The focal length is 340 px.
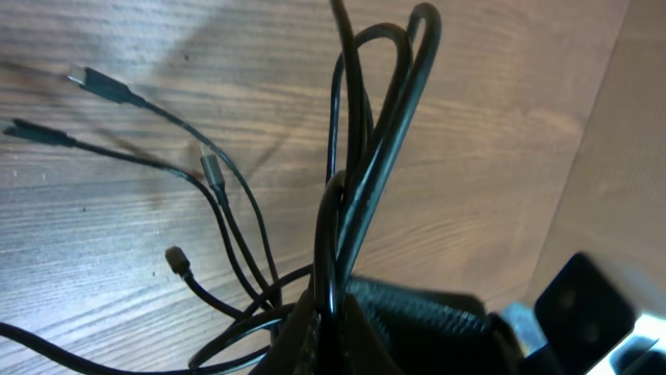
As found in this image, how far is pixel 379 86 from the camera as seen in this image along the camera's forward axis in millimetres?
337

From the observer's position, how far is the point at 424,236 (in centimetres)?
47.1

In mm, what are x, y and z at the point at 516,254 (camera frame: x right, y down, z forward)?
(373, 136, 687)

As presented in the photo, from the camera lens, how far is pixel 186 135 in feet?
0.814

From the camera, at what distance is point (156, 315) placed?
11.06 inches

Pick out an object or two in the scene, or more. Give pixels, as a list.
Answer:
- cables (376, 135)

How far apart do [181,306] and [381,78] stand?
0.920 feet

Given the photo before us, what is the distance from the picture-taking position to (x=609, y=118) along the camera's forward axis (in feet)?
2.121

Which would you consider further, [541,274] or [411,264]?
[541,274]

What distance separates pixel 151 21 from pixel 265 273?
230mm

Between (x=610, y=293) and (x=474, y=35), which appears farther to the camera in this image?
(x=474, y=35)

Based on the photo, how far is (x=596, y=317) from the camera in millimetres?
133

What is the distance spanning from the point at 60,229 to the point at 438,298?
0.790ft

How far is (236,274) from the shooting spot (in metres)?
0.311

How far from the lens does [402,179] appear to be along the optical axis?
1.328ft

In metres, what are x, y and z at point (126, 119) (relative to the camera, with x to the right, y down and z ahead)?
(-0.138, -0.045, 0.222)

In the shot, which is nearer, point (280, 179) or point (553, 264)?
point (280, 179)

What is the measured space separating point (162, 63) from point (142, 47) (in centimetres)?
1.4
